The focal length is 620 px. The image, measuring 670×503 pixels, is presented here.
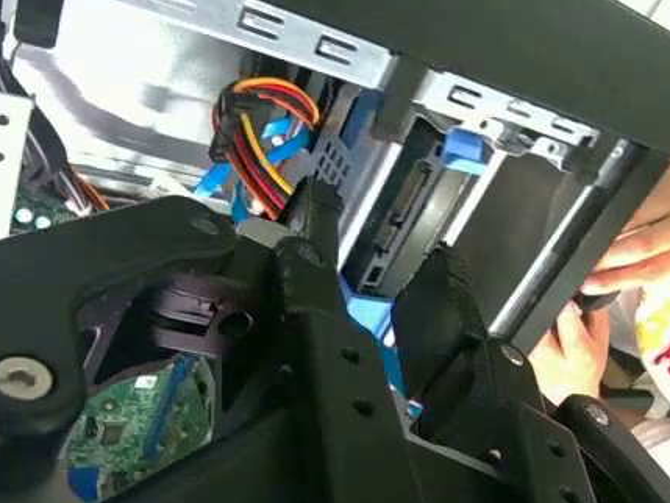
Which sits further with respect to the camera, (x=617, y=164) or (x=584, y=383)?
(x=584, y=383)

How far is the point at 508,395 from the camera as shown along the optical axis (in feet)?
0.352

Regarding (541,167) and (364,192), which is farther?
(541,167)

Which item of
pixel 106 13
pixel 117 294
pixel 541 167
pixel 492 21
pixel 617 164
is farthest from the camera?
pixel 106 13

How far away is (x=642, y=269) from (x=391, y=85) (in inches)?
14.71

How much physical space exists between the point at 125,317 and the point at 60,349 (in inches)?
1.17

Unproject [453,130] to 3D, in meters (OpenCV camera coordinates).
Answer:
(0.041, -0.041, 0.216)

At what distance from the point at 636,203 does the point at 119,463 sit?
0.395 metres

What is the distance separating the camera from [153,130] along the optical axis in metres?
0.339

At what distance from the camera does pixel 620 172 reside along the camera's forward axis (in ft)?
0.779

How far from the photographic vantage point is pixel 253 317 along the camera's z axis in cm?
11.1

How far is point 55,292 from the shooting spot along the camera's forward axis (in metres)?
0.077

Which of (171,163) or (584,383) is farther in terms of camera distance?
(584,383)

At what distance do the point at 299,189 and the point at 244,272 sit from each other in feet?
0.151

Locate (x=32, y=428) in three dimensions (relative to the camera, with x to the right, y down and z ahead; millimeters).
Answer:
(-30, 18, 60)

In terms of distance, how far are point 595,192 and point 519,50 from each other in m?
0.082

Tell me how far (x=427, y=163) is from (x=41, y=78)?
0.199m

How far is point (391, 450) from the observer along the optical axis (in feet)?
0.245

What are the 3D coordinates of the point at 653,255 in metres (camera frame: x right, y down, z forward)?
(0.244, 0.003, 0.474)

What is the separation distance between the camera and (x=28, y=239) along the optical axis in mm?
84

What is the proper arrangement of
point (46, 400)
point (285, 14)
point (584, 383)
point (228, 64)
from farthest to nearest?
point (584, 383) > point (228, 64) > point (285, 14) > point (46, 400)

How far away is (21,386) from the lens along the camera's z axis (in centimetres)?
6.3

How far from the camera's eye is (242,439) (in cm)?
7.6
